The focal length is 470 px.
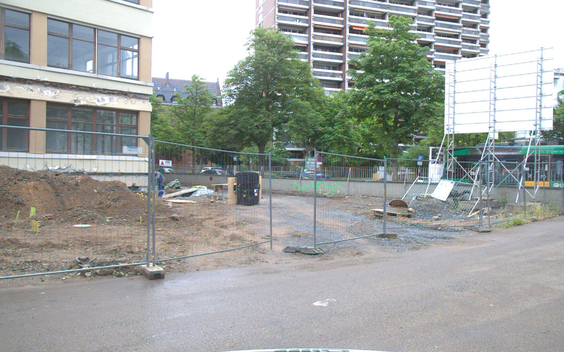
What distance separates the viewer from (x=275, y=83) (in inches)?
1537

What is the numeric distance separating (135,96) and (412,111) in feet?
55.6

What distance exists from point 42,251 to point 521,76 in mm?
20736

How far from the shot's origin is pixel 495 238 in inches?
479

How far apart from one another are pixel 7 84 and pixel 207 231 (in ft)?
55.2

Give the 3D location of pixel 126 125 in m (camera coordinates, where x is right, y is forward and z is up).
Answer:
(-9.28, 27.51, 2.64)

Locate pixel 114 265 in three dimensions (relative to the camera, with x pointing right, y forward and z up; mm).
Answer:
(-2813, 7737, -1431)

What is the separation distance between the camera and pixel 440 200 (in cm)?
2214

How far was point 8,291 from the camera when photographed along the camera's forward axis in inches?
237

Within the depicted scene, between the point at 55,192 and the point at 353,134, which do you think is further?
the point at 353,134

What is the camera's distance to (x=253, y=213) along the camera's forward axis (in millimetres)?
18304

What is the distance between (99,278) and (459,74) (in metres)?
21.2

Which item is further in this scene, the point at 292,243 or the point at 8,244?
the point at 292,243

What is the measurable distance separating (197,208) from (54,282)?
1275 centimetres

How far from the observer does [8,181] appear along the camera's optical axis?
46.5 feet

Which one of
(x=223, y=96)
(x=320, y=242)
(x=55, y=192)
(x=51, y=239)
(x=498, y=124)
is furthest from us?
(x=223, y=96)

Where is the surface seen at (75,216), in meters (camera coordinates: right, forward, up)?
(-5.96, 13.40, -1.17)

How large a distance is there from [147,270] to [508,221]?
12.7 m

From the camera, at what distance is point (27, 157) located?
23542mm

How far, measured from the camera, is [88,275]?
7019 mm

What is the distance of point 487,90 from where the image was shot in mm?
22681

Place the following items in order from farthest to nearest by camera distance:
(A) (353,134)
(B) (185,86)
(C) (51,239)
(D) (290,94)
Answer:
(A) (353,134) > (B) (185,86) > (D) (290,94) > (C) (51,239)
